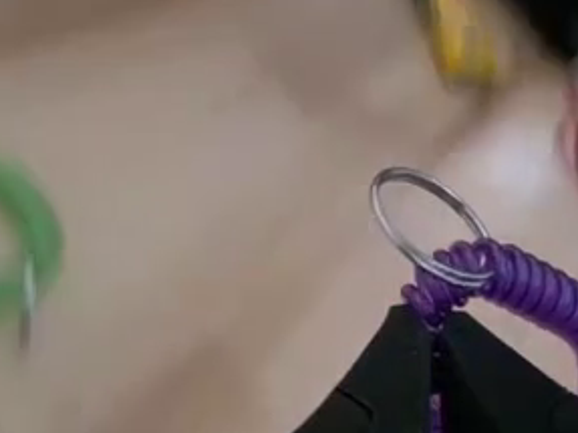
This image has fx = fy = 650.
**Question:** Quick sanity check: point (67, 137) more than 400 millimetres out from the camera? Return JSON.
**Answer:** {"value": false}

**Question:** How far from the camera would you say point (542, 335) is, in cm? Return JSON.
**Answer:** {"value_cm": 29.2}

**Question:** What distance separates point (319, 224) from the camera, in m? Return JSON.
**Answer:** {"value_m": 0.254}

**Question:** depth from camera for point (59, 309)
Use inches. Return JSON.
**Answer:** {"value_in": 7.5}

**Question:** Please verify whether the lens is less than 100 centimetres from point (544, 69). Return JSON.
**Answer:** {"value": true}

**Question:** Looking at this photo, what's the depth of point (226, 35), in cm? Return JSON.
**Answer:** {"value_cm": 28.0}

